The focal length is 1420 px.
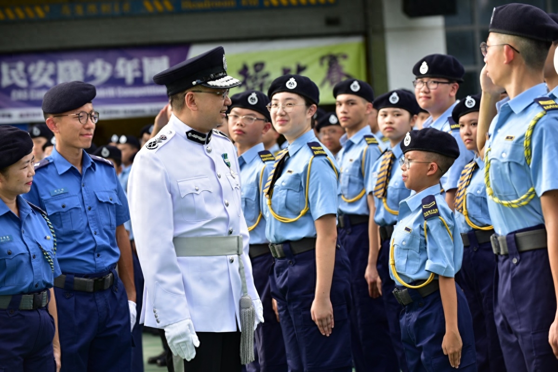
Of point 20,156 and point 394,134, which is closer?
point 20,156

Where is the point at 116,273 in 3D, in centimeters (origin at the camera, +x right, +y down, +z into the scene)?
(-88, 47, 770)

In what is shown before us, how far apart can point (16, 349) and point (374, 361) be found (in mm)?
4150

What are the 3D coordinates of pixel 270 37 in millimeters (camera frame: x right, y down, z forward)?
(-119, -2170, 20687)

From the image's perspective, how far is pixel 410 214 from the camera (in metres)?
7.41

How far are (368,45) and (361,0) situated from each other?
739 millimetres

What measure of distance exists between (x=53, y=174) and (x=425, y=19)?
44.5ft

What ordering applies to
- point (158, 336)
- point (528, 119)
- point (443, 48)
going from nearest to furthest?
point (528, 119)
point (158, 336)
point (443, 48)

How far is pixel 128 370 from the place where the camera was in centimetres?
765

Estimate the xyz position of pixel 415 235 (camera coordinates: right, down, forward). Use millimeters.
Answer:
(690, 253, 7161)

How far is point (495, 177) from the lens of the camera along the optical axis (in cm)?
569

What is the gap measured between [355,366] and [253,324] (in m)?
5.00

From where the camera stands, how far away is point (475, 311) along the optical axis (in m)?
9.03

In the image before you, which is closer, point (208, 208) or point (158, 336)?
point (208, 208)

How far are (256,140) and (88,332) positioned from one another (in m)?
3.18

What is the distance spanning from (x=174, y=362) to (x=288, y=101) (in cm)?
328

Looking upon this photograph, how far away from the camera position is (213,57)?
602 centimetres

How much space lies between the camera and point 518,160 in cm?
552

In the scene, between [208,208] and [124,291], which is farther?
[124,291]

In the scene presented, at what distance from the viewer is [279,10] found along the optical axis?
20837 mm

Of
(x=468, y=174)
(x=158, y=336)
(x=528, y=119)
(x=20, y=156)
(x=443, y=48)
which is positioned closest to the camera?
(x=528, y=119)

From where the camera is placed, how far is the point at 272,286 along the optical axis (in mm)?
8632

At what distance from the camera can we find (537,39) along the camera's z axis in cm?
557
